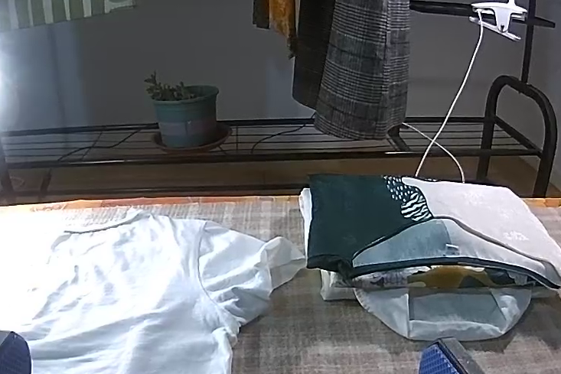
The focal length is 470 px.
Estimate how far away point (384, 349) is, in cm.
35.8
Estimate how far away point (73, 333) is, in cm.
39.1
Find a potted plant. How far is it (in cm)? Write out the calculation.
Location: (185, 110)
Edge pixels: (181, 82), (181, 147)
Span in the image = 147 - 82 = 65 px
Actual span ≈ 14.0 cm
Distance from the camera = focal length · actual span / span in the image = 470 · 14.0 / 65 = 101.2 cm
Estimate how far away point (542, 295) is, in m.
0.371
